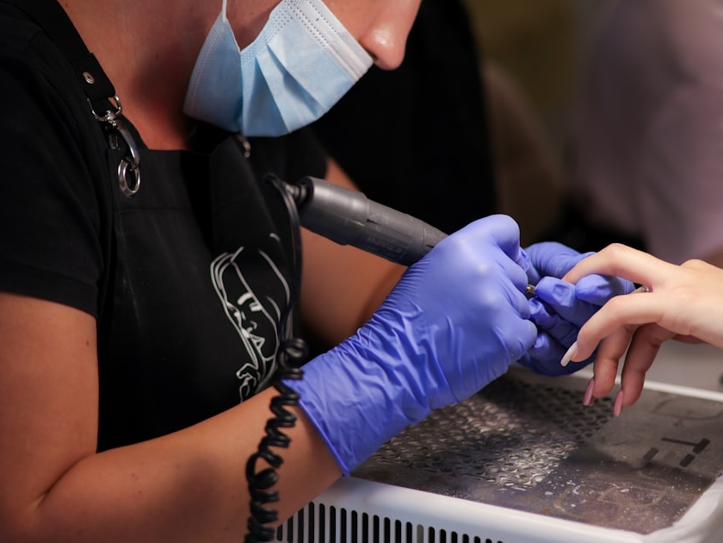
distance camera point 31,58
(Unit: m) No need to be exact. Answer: approx. 0.85 metres
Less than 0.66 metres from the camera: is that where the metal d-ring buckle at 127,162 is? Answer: no
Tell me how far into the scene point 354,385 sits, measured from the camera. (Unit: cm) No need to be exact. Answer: approx. 83 centimetres
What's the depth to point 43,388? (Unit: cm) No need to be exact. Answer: approx. 80 centimetres
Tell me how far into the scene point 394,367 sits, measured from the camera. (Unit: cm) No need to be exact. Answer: approx. 84 centimetres
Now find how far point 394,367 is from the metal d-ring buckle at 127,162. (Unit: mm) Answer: approx. 206 millimetres
